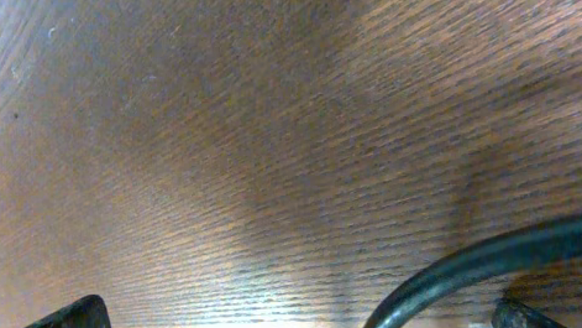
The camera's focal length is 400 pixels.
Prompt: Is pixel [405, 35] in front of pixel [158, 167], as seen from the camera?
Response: Yes

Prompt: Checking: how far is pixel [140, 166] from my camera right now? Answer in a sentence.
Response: Relative to the camera, pixel [140, 166] sits at a depth of 14.7 cm.

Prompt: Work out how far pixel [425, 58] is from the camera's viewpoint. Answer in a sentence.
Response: Seen from the camera, pixel [425, 58] lies at a depth of 8.0 cm.

